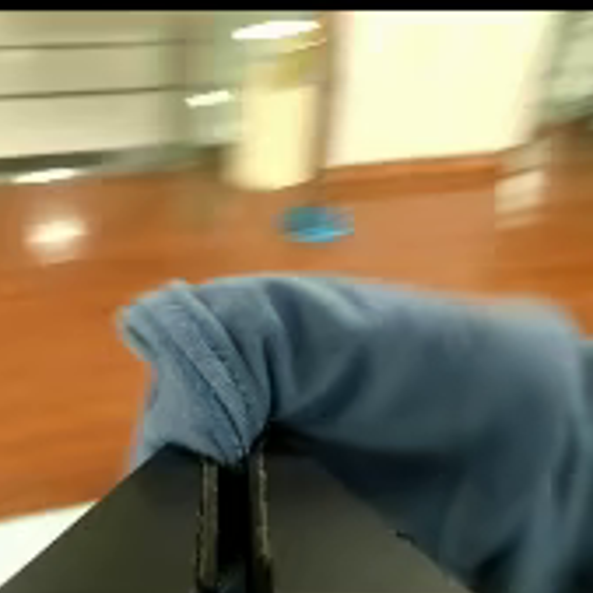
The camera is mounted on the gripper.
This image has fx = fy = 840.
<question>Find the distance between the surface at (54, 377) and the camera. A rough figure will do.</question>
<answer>The camera is 103 centimeters from the surface at (54, 377).</answer>
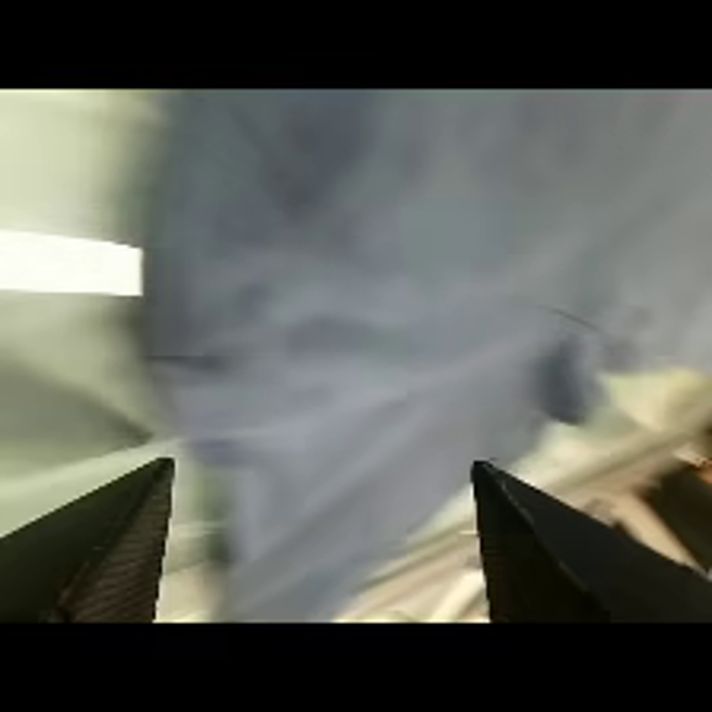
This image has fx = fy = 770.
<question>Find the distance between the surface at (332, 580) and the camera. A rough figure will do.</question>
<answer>The camera is 32 centimeters from the surface at (332, 580).</answer>
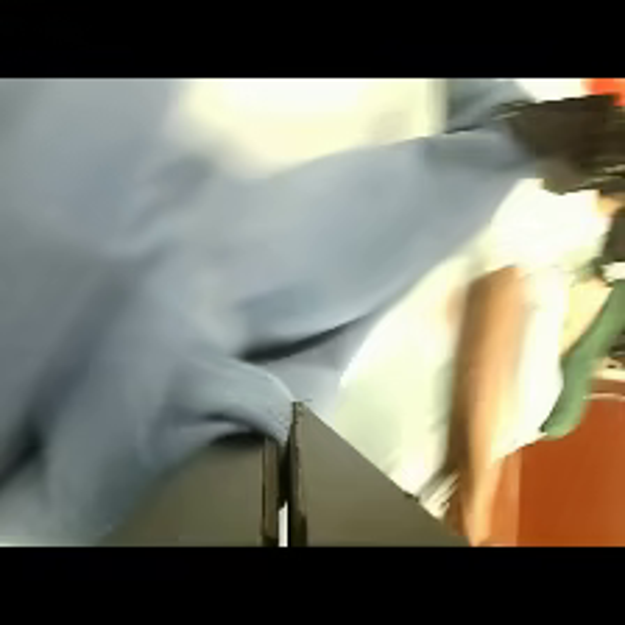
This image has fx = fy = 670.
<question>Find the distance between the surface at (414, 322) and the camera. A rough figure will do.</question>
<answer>The camera is 59 centimeters from the surface at (414, 322).</answer>
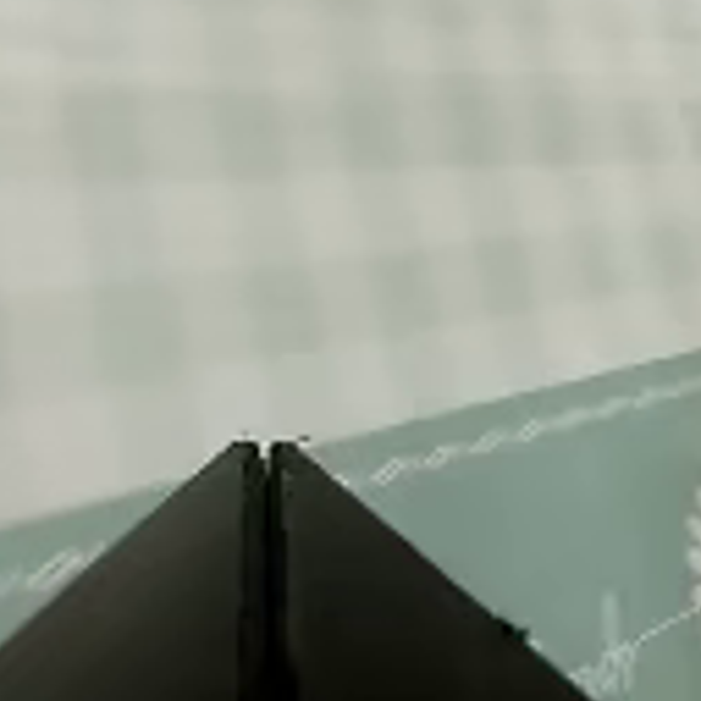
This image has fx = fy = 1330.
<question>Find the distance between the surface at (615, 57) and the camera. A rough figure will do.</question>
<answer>The camera is 80 centimeters from the surface at (615, 57).</answer>
